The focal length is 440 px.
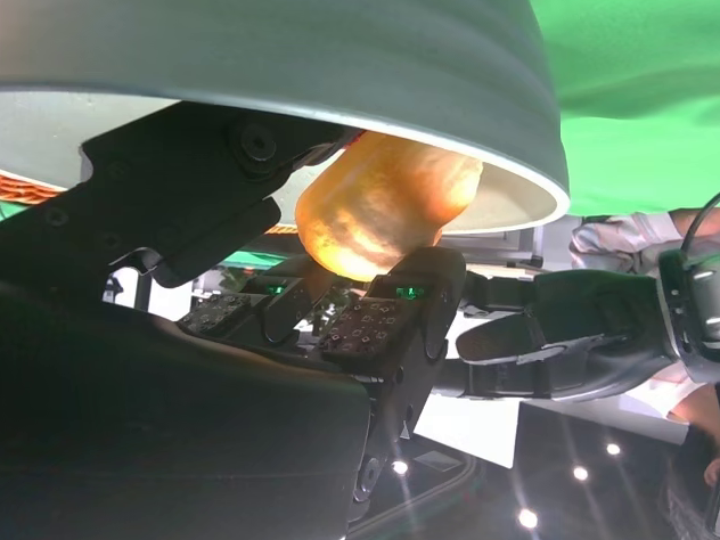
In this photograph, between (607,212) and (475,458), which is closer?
(607,212)

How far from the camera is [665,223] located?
0.700 m

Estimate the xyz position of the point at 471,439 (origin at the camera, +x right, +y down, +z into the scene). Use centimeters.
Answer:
(55.2, 84.2, 219.4)

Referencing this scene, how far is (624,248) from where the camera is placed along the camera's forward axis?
2.546ft

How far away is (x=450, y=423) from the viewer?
2.280 metres

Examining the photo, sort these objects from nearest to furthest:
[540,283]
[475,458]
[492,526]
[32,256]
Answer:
[32,256], [540,283], [492,526], [475,458]

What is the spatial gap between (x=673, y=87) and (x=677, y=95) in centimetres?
1.1

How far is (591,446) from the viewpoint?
13.300 feet

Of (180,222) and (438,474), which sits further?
(438,474)

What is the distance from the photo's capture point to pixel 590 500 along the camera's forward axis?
11.704 ft

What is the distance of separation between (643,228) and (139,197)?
2.724 ft

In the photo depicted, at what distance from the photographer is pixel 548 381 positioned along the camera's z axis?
0.300 m

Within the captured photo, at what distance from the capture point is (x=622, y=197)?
0.462 meters

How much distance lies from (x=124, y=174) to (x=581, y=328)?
0.261 m

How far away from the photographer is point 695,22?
0.176 metres

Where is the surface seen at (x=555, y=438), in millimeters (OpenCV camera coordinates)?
(1920, 1653, 4312)

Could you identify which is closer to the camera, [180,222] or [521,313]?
[180,222]

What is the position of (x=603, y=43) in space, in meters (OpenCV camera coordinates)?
(0.111, -0.103, 0.199)

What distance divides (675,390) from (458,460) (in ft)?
12.249

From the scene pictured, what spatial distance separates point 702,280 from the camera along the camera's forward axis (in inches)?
9.57

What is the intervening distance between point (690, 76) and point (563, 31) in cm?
7.7

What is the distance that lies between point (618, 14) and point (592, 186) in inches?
11.11

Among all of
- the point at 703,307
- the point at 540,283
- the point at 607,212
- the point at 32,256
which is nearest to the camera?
the point at 32,256
